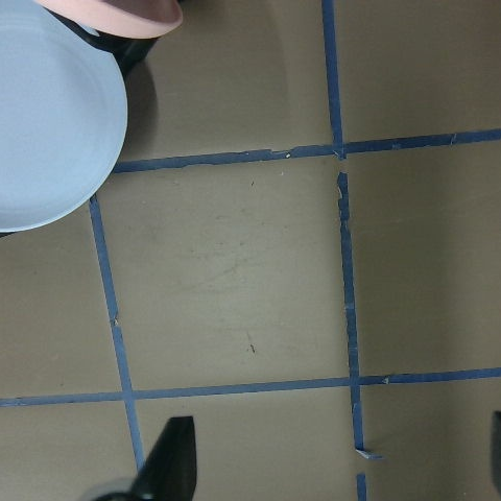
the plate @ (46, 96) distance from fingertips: 0.41 m
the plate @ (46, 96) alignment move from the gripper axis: 0.24 m to the left, then 0.16 m up
